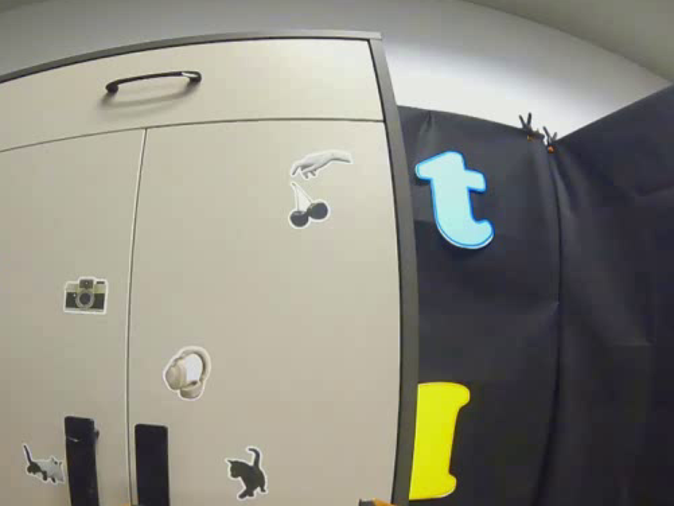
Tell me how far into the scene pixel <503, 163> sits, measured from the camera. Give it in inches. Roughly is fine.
48 inches
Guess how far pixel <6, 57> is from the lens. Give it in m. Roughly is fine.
1.31 meters
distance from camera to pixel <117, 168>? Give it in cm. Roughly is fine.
40 centimeters
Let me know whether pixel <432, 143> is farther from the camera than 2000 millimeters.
no
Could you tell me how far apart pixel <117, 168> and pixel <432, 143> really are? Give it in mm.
985 millimeters
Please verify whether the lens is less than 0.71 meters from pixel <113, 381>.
yes
